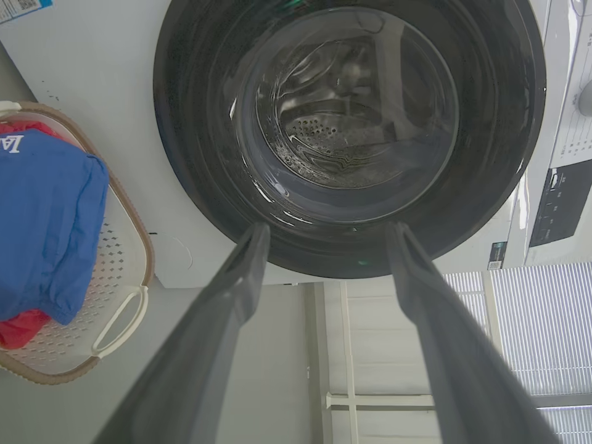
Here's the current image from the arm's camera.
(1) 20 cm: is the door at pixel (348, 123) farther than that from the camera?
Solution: yes
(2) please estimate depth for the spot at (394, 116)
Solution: 42.6 cm
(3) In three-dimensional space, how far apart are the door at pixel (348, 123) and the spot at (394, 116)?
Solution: 6.9 cm
